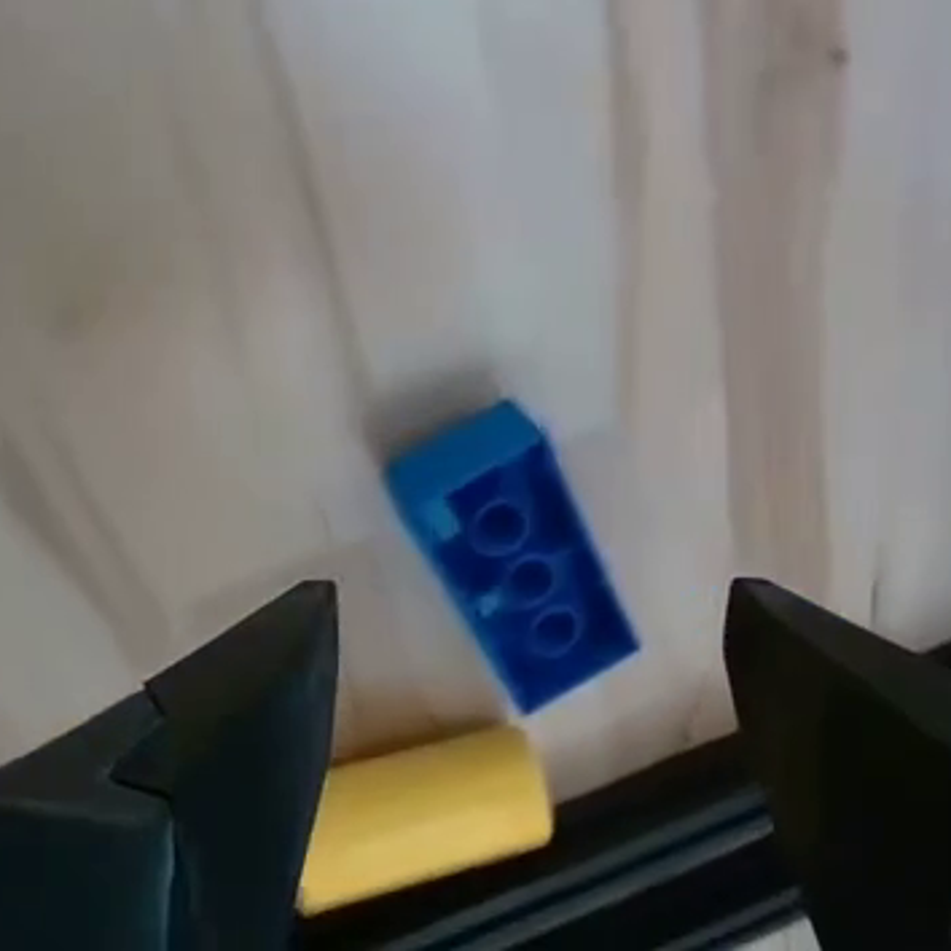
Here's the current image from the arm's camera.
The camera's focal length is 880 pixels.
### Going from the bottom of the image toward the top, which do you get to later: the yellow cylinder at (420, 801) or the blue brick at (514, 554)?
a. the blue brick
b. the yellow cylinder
a

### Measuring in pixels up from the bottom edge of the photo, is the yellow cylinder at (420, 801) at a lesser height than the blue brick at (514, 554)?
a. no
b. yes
b

